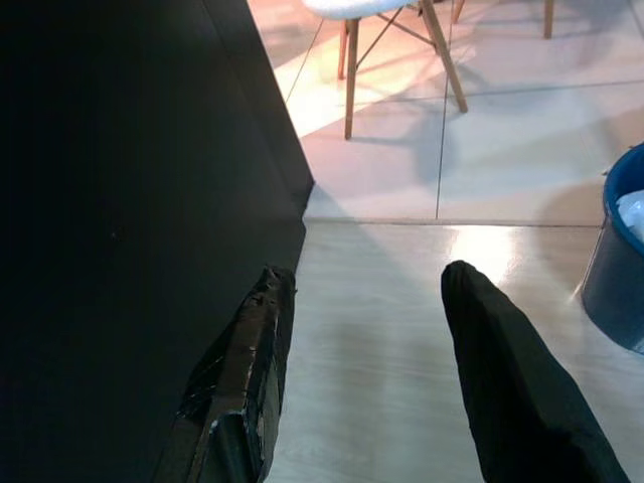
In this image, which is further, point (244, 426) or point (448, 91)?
point (448, 91)

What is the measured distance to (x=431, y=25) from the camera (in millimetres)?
1056

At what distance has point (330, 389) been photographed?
0.804 meters

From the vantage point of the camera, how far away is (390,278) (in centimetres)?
91.1

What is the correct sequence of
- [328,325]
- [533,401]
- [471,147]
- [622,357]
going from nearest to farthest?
[533,401], [622,357], [328,325], [471,147]

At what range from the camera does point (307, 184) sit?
108.9 cm

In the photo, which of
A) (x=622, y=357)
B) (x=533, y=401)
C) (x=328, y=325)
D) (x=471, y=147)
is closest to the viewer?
(x=533, y=401)

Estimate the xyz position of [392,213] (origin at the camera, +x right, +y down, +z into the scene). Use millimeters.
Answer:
(169, -72, 1015)

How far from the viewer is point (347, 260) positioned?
0.966 metres

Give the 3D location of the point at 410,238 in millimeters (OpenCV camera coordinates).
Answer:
(200, -10, 958)

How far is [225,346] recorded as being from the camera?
2.91 inches

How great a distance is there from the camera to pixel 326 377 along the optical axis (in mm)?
819

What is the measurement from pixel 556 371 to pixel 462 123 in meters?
1.192

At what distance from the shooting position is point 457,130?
1140mm

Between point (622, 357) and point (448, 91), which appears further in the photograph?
point (448, 91)

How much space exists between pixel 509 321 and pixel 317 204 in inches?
40.32

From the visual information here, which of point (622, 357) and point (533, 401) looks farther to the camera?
point (622, 357)

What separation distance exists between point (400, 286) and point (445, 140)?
470 millimetres

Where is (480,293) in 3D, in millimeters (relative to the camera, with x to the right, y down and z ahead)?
(33, 10, 87)

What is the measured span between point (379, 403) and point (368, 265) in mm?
303

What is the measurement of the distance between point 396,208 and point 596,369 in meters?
0.523

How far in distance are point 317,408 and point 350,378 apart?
83 mm

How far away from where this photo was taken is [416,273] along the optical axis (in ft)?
2.959
